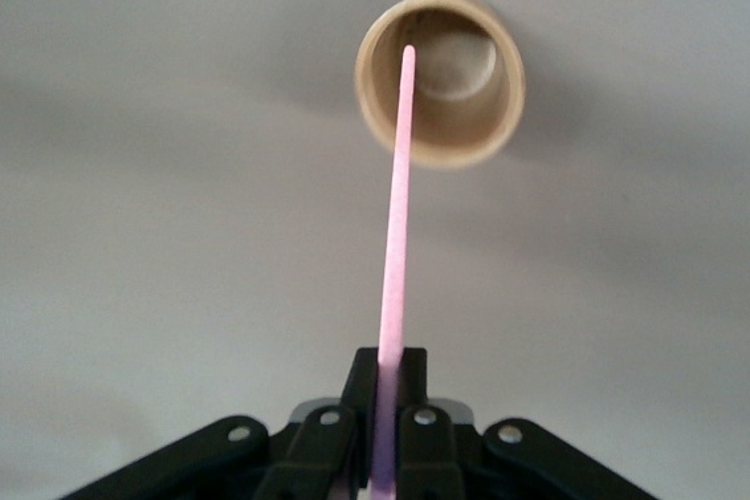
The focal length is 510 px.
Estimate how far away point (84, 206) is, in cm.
42.6
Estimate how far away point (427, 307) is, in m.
0.45
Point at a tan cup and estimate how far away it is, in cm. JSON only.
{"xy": [469, 70], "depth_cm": 35.4}
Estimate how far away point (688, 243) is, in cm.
40.8
